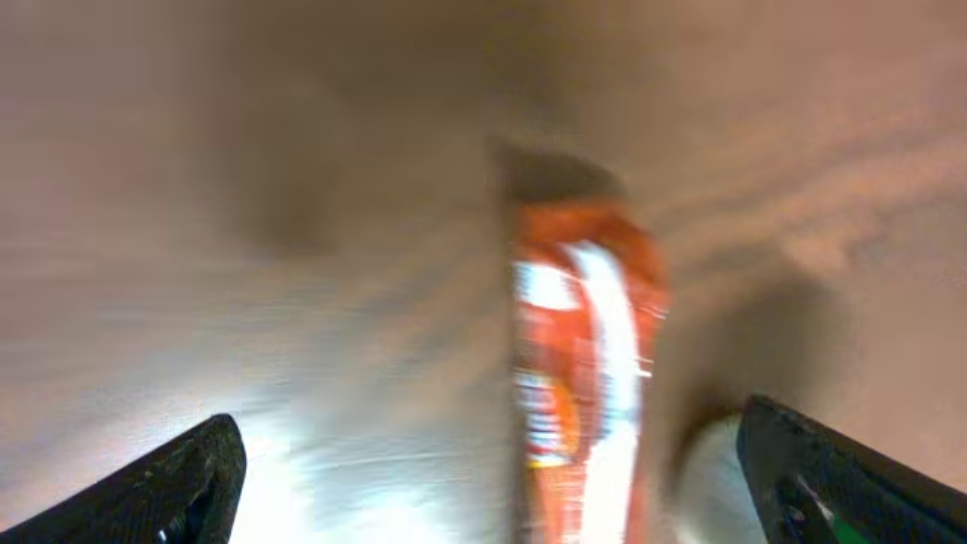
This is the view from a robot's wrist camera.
- How far forward along the tool axis does the blurred packet @ (588, 348) sit relative to the gripper's fingertips?
- 0.062m
- How far must the arm move sideways so the gripper is aligned with the blurred packet @ (588, 348)?
- Right 0.035m
